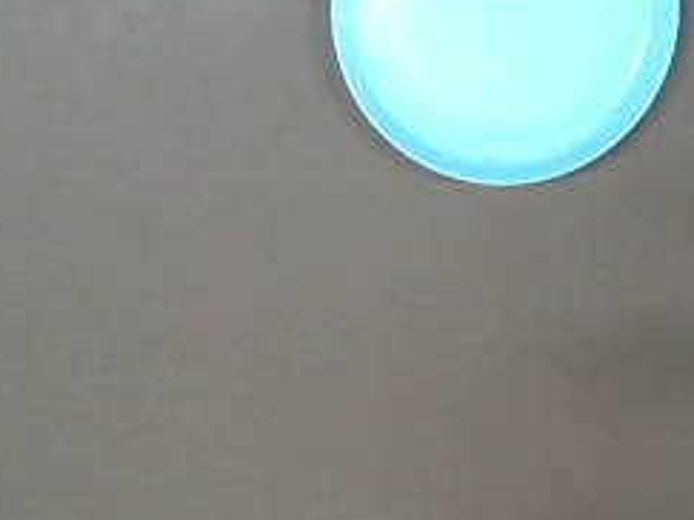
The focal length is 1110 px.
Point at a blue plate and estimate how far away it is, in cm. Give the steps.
Pixel: (504, 10)
Opposite edges: (332, 8), (678, 8)
Apparent size = 678 − 332 = 346 px
Actual size ≈ 18.6 cm
Depth = focal length × actual size / apparent size = 1110 × 18.6 / 346 = 59.7 cm
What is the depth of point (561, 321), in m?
0.637
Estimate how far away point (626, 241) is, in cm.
62.7
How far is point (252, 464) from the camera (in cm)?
66.1
